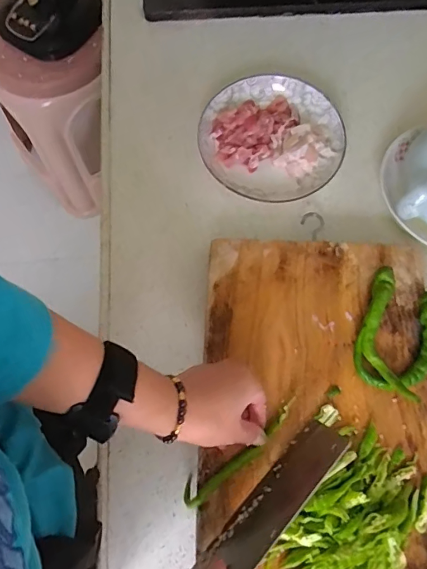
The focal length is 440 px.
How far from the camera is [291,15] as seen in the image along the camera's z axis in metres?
0.611

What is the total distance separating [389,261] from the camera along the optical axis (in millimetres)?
481

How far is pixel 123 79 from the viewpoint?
1.950 ft

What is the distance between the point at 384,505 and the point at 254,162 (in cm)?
39.4

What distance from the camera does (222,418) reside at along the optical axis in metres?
0.363

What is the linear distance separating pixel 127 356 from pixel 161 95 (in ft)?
1.349

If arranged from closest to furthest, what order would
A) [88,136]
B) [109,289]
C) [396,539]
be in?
1. [396,539]
2. [109,289]
3. [88,136]

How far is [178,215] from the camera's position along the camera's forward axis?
54.6cm

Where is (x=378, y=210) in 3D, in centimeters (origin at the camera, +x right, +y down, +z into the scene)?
(20.6, -9.3, 54.6)

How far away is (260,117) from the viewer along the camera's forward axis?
54.7 centimetres

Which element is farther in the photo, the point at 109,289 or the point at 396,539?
the point at 109,289

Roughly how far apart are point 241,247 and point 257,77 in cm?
23.4

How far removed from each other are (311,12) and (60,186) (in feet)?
2.905

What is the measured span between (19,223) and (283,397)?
1.162 m

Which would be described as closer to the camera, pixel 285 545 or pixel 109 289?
pixel 285 545

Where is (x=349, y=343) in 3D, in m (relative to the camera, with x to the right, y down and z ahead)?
(0.143, 0.062, 0.459)

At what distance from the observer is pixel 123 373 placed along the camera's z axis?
323mm

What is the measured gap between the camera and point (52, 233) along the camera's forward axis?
135.3cm

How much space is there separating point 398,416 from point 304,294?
154 millimetres

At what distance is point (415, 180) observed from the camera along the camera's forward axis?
1.527ft

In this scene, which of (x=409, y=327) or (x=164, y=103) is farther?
(x=164, y=103)

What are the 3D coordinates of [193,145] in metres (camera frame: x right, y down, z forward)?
(-0.026, -0.180, 0.564)

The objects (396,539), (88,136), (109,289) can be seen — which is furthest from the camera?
(88,136)
